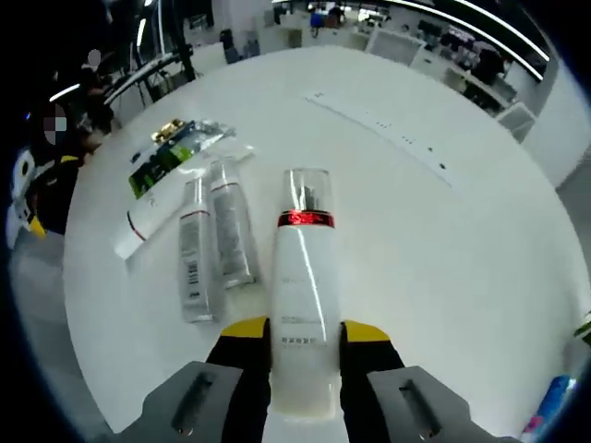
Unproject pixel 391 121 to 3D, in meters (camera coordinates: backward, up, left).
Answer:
(-0.244, 0.166, -0.128)

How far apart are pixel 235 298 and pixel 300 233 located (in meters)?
0.075

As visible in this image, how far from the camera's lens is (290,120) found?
23.8cm

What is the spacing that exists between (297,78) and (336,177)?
0.307 meters

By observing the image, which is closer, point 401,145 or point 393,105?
point 401,145

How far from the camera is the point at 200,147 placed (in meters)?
0.212

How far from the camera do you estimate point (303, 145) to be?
211 mm

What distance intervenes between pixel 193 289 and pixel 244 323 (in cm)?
4.4

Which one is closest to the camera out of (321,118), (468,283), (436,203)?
(468,283)

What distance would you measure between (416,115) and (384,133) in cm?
11.7

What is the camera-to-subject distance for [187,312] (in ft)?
0.330

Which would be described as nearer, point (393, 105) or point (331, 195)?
point (331, 195)

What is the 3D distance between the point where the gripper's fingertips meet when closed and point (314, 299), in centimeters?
3.8

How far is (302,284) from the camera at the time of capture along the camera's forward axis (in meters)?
0.099

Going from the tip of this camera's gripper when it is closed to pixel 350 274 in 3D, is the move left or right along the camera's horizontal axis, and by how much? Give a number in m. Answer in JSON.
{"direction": "right", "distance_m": 0.021}

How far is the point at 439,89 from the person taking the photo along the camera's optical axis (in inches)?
15.01

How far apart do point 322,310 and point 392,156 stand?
0.194m

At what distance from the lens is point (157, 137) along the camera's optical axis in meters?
0.246

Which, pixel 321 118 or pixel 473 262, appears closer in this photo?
pixel 473 262

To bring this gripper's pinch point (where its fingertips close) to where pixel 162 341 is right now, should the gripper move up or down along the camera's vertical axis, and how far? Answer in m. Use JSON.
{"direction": "down", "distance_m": 0.041}

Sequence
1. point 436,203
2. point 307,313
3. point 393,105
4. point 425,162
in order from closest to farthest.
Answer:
point 307,313, point 436,203, point 425,162, point 393,105

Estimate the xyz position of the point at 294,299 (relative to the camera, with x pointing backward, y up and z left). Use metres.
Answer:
(-0.096, -0.036, 0.007)

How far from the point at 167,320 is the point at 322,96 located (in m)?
0.373

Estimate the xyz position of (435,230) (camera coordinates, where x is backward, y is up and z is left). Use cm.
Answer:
(-16.0, 0.0, -12.3)

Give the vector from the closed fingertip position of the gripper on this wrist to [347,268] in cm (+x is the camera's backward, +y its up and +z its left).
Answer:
(-1.8, 2.6, -1.9)

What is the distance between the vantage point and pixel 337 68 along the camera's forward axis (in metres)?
0.371

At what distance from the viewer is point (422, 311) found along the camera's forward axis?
4.99 inches
